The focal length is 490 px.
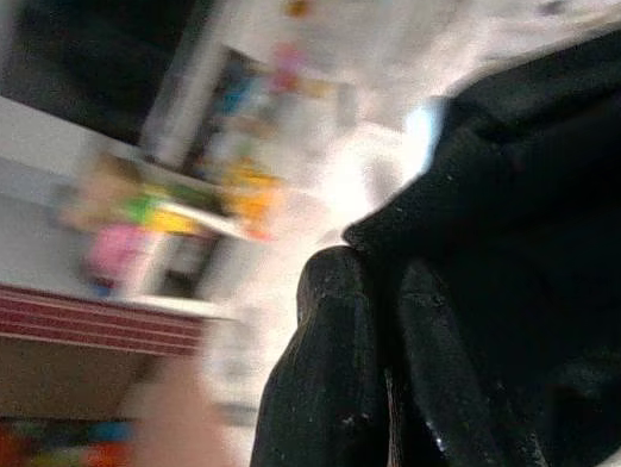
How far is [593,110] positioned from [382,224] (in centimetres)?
5.9

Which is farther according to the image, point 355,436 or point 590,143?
point 590,143

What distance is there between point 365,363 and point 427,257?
0.038 metres

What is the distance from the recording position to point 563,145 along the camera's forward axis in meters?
0.107

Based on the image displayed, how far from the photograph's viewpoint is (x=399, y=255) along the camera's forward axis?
95 millimetres

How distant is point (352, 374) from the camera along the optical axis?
0.060m

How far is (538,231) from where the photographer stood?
0.351 ft

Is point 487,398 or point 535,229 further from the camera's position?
point 535,229

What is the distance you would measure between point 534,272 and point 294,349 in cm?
6.4

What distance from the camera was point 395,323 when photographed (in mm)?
72

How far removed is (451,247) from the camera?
0.329ft

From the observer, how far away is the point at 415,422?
2.38 inches

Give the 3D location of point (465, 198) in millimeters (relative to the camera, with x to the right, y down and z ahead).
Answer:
(32, -7, 100)

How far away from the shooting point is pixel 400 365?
0.067 metres

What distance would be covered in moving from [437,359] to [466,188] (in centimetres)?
4.7

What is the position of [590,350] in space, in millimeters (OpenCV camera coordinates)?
(68, 28, 112)

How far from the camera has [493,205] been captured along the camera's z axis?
4.01 inches

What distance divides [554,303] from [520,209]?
24 millimetres

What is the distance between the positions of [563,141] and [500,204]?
0.022 metres

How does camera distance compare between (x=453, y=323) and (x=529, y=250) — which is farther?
(x=529, y=250)

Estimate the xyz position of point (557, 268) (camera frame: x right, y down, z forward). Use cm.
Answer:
(5.7, 0.8, 10.7)
